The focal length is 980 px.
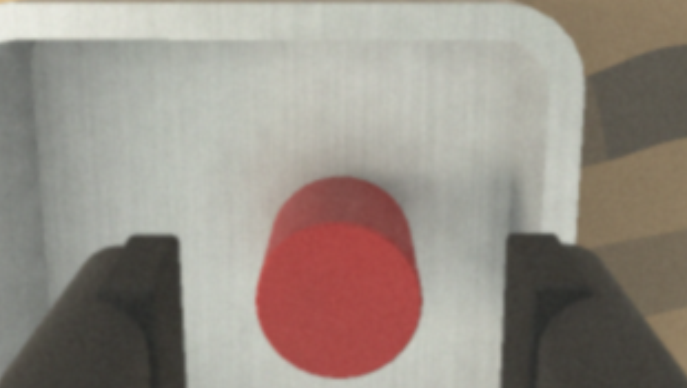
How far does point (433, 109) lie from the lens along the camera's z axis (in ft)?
0.73

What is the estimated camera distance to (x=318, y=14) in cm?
18.0

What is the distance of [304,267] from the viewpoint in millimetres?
192

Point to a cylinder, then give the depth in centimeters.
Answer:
(340, 280), 19.3 centimeters

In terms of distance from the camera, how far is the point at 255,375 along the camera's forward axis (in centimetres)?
24.0

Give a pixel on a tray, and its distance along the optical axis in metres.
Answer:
[229,169], 0.226 metres

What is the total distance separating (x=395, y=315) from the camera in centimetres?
19.5

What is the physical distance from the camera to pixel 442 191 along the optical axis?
8.94 inches
